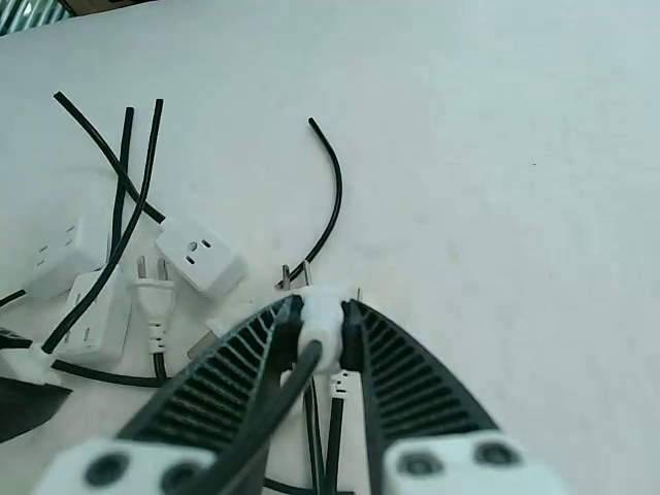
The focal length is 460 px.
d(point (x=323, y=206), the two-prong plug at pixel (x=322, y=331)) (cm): 15.3
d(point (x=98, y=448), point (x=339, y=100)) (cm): 26.0
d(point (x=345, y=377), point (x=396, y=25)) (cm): 23.7
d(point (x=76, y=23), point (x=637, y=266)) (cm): 46.1
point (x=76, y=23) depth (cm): 40.5
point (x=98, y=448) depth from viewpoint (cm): 7.3
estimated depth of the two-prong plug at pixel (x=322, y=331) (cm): 11.9
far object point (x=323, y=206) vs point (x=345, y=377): point (x=323, y=206)
